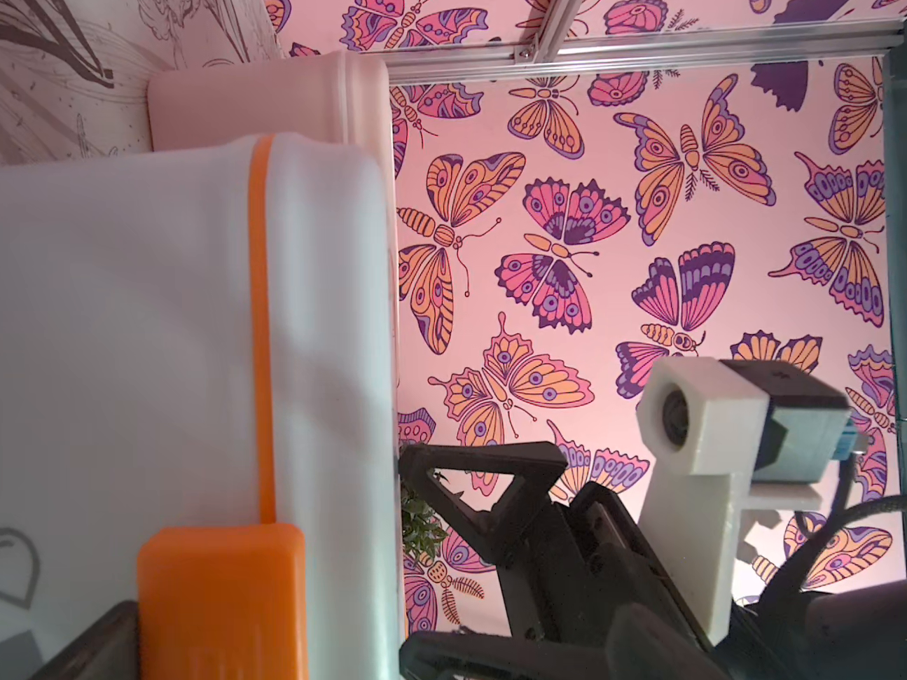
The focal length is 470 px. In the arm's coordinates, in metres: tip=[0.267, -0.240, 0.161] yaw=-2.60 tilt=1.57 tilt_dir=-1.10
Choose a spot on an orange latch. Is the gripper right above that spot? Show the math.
Orange latch: at (220, 650)
Going straight down, the gripper lands at: (17, 649)
Gap right in the image ≈ -0.012 m (as if seen from straight overhead; perspective puts the point's pixel right of the landing spot)
Gap up in the image ≈ -0.009 m
Image right, in the arm's axes = (cos(yaw), sin(yaw)) = (cos(-2.60), sin(-2.60)) = (-0.857, -0.516)
Image up, in the arm's axes = (-sin(yaw), cos(yaw)) = (0.516, -0.857)
Move = gap right × image right + gap up × image up = -0.012 × (-0.857, -0.516) + (-0.009) × (0.516, -0.857) = (0.006, 0.014) m
New position = tip + move = (0.267, -0.240) + (0.006, 0.014) = (0.273, -0.226) m
Length of the move = √(0.006² + 0.014²) = 0.015 m
Lined up (within 0.02 m)? 0.015 < 0.02, so yes
